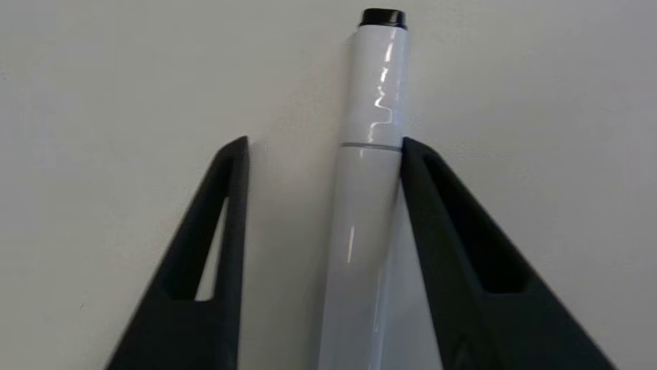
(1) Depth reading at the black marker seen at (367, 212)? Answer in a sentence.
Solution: The depth is 4.8 inches.
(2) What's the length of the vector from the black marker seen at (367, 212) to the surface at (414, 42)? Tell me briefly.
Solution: Straight line: 2.0 inches.
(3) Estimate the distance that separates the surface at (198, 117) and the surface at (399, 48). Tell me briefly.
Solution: Estimated: 2.3 inches.
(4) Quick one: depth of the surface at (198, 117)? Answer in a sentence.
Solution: The surface at (198, 117) sits about 5.2 inches away.
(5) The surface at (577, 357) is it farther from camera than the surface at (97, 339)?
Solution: no
